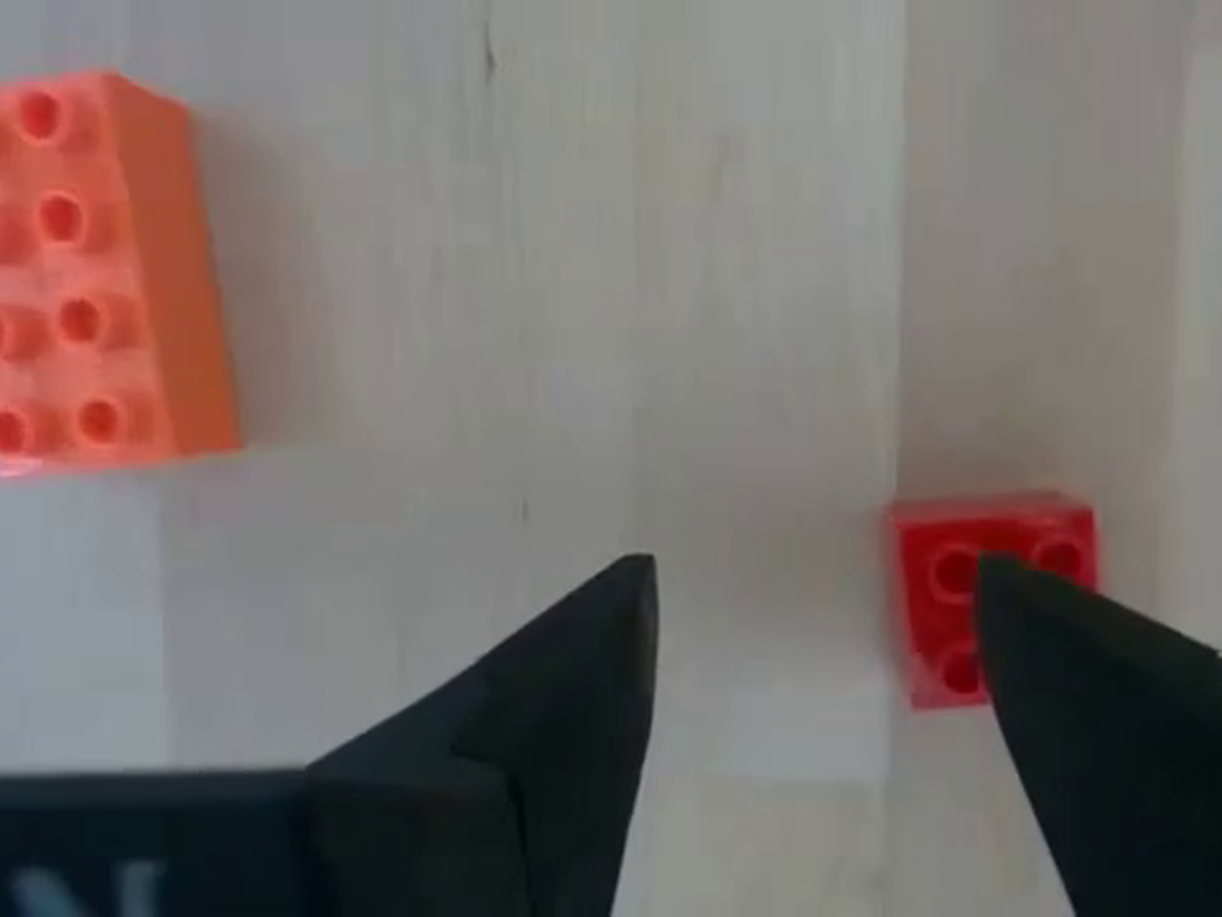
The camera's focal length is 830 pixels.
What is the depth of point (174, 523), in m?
0.157
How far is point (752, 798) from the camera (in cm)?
15.9
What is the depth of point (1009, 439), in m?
0.150
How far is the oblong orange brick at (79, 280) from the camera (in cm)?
13.1
